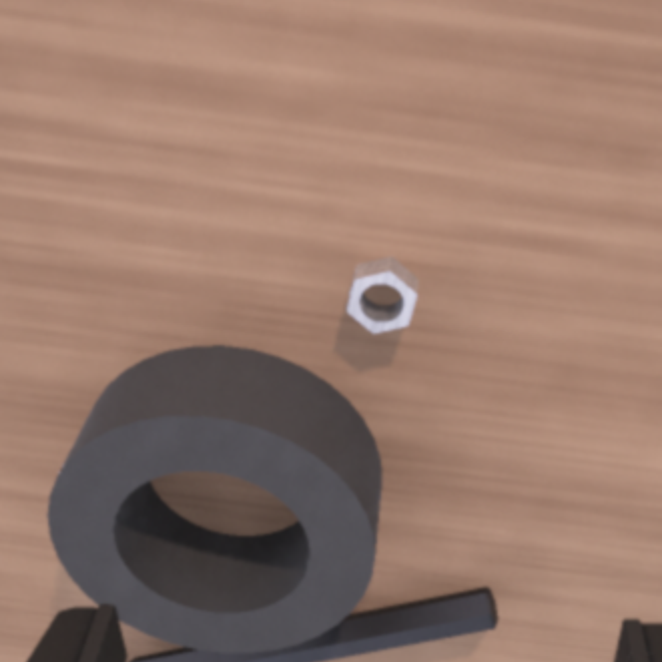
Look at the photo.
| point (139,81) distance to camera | 13.5 cm |
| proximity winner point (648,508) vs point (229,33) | point (229,33) |
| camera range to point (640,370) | 15.0 cm |
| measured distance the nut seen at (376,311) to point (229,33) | 4.5 cm |
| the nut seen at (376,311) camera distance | 14.7 cm |
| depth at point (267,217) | 14.4 cm |
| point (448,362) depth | 15.4 cm |
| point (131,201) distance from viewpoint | 14.5 cm |
